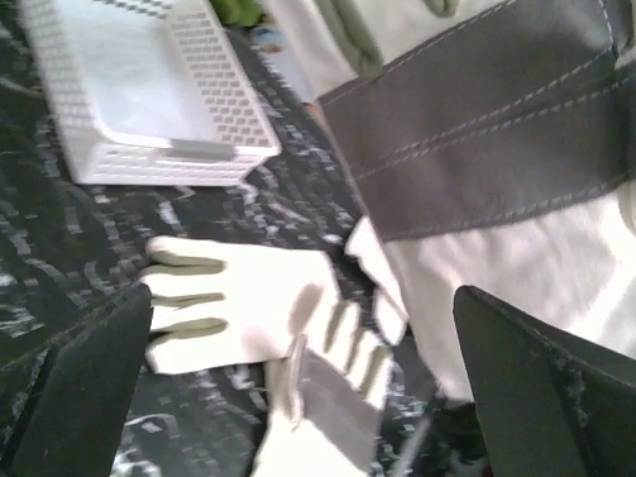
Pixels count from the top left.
1. Tell me how far into the scene the spot at <326, 182> sits, measured from the camera.
A. 0.188 m
B. 0.741 m
C. 0.373 m
B. 0.741 m
2. Tell me the distance between the spot at <65, 262> and the spot at <238, 338>.
A. 0.083 m
B. 0.342 m
C. 0.693 m
D. 0.169 m
D. 0.169 m
3. the depth at the spot at <548, 415>?
A. 0.051 m
B. 0.094 m
B. 0.094 m
4. Report the depth difference of the spot at <99, 66> with respect to the spot at <473, 6>.
A. 0.223 m
B. 0.697 m
C. 0.394 m
C. 0.394 m
5. Need the camera-distance difference: the spot at <359, 265> minus the spot at <65, 262>.
A. 0.131 m
B. 0.271 m
C. 0.063 m
D. 0.560 m
B. 0.271 m
